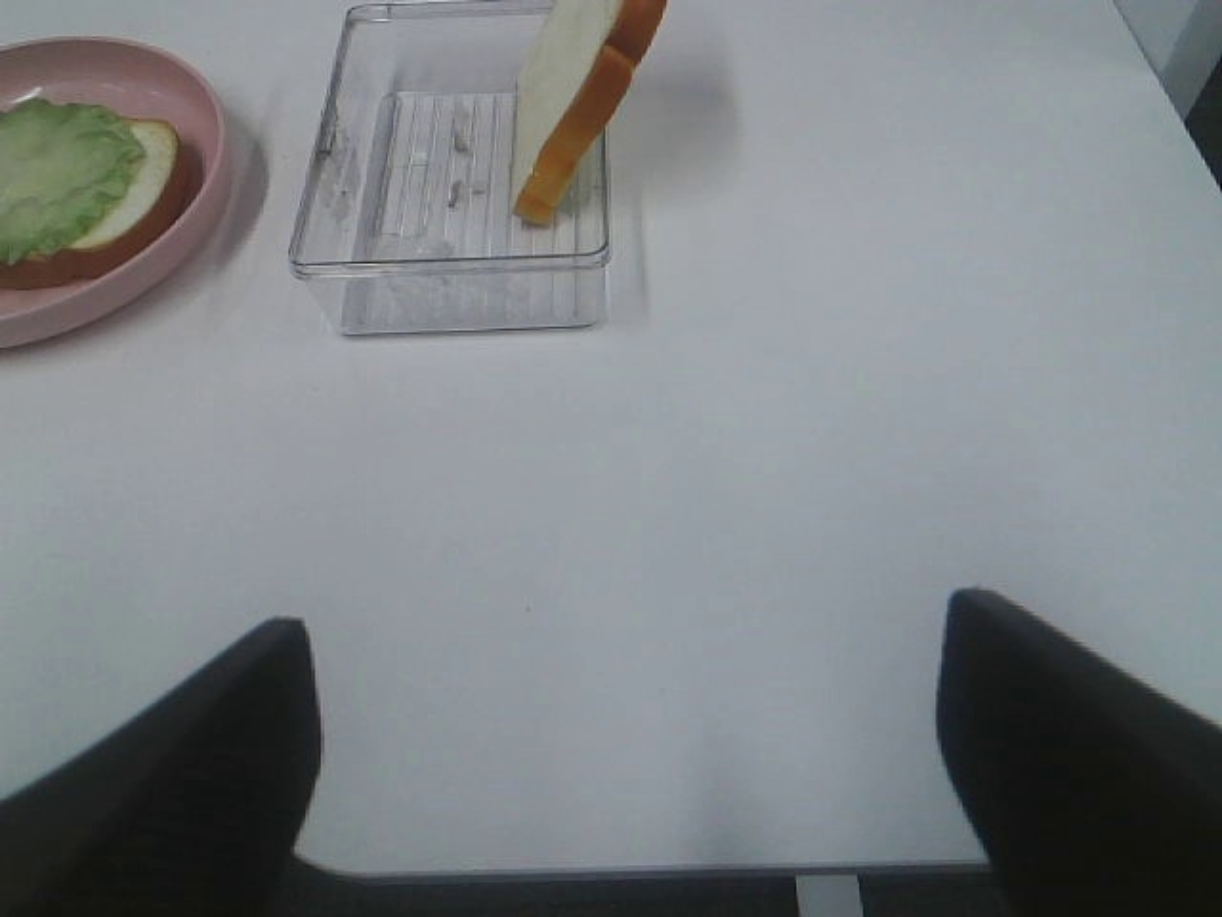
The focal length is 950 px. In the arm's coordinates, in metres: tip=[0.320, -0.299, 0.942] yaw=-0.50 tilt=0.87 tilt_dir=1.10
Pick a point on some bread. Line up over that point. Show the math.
Bread: pixel (155, 199)
Spot straight below the gripper: (616, 844)
Gap right in the image: about -0.212 m
Gap up in the image: about 0.280 m
Image right, in the arm's axes = (cos(yaw), sin(yaw)) = (cos(-0.50), sin(-0.50)) = (0.878, -0.479)
Image up, in the arm's axes = (-sin(yaw), cos(yaw)) = (0.479, 0.878)
Move = gap right * image right + gap up * image up = -0.212 * (0.878, -0.479) + 0.280 * (0.479, 0.878) = (-0.052, 0.347) m
Target = tip + move = (0.320, -0.299) + (-0.052, 0.347) = (0.268, 0.048) m
Length of the move = sqrt((-0.052)^2 + 0.347^2) = 0.351 m
Already lined up (within 0.02 m)? 0.351 >= 0.02, so no
